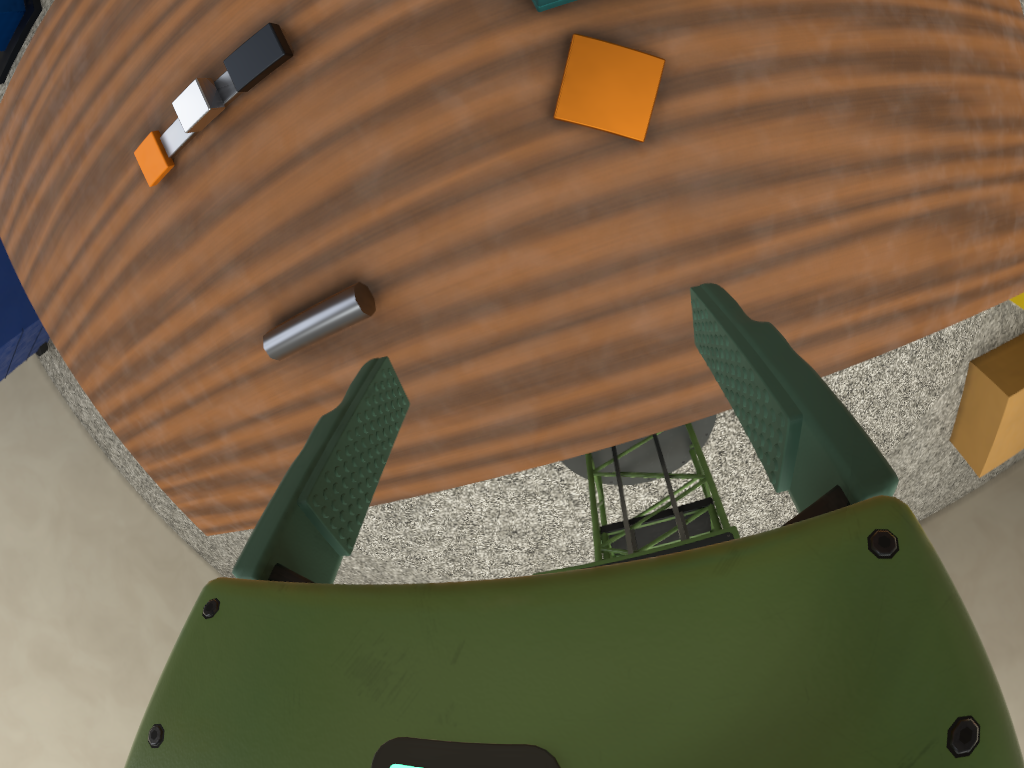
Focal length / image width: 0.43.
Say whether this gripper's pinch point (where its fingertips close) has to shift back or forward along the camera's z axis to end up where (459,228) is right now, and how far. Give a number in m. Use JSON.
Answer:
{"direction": "forward", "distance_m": 0.223}

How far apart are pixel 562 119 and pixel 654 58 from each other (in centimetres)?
9.3

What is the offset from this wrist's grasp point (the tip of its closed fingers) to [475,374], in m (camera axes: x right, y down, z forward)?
(-0.047, 0.002, 0.306)

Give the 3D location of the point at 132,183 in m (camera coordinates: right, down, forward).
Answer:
(-0.442, -0.233, 0.333)

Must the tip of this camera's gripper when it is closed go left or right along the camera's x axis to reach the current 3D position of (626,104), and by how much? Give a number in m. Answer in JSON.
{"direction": "right", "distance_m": 0.081}

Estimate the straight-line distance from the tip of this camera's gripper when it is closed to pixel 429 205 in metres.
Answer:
0.269

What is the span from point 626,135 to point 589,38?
0.086 metres

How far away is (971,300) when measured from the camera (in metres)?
0.339

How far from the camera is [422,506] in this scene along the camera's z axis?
1815mm

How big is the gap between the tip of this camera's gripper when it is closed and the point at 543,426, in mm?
344

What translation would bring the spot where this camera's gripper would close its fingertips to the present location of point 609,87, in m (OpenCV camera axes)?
(0.067, -0.220, 0.135)

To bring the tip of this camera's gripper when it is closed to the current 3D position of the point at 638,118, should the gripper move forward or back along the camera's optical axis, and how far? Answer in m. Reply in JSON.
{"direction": "forward", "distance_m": 0.147}

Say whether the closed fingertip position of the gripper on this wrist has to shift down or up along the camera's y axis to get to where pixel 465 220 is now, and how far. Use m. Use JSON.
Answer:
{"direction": "up", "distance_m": 0.132}

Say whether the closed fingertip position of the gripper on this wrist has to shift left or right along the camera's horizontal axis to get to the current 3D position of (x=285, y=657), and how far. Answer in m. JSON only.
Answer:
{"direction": "left", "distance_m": 0.039}

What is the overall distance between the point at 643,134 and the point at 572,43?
0.306ft

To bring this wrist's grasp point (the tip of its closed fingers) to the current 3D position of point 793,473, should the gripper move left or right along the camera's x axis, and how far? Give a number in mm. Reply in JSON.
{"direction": "right", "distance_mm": 51}

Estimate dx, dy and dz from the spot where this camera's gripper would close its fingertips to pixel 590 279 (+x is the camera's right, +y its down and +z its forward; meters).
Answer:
(0.062, -0.084, 0.242)

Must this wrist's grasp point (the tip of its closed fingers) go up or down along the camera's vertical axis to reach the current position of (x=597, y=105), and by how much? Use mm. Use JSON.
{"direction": "up", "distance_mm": 207}

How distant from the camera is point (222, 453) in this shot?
0.556 meters

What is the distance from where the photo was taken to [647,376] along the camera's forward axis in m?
0.440
